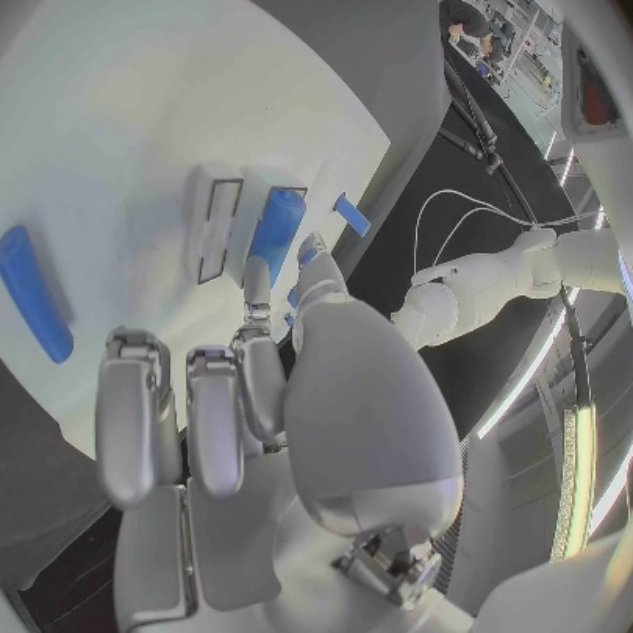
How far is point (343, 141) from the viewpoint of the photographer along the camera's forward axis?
0.534ft

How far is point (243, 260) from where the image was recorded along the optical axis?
0.430 ft

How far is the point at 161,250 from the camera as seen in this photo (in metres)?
0.09

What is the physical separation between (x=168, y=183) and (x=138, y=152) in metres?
0.02

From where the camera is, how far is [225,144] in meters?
0.08

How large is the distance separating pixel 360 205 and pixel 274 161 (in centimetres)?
24.8

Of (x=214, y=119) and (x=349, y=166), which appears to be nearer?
(x=214, y=119)

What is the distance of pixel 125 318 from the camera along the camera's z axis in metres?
0.09

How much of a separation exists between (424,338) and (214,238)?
323 millimetres

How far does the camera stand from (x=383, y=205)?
503mm

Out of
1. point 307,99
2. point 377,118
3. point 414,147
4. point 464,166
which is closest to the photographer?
point 307,99

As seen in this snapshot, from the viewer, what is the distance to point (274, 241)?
0.413 feet

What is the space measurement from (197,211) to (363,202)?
30.3 centimetres

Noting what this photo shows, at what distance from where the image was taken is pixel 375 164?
0.865ft

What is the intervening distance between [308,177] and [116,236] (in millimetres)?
139

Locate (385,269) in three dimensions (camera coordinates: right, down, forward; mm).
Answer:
(257, -140, 756)

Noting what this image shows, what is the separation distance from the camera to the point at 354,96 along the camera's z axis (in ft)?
0.43

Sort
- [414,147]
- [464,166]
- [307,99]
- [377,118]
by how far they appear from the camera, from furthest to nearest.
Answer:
[464,166]
[414,147]
[377,118]
[307,99]

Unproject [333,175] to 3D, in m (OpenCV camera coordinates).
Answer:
(0.018, -0.109, 0.187)

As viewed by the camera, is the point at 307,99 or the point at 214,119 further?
the point at 307,99

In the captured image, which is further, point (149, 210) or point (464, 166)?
point (464, 166)

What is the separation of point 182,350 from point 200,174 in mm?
124

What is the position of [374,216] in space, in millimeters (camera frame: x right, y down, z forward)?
(144, -197, 488)
